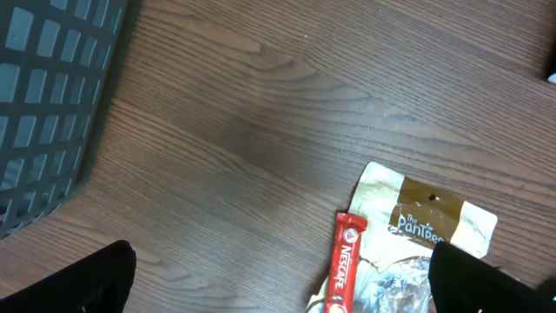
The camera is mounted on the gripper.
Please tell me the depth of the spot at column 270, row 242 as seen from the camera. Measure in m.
About 0.34 m from the camera.

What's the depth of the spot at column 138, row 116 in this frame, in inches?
I'd estimate 13 in.

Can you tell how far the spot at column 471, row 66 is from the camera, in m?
0.30 m from the camera.

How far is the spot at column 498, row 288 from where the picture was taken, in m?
The camera is 0.06 m from the spot at column 498, row 288.

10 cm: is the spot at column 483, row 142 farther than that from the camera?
Yes

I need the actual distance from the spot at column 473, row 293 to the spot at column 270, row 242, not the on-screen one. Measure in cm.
Close to 28 cm.

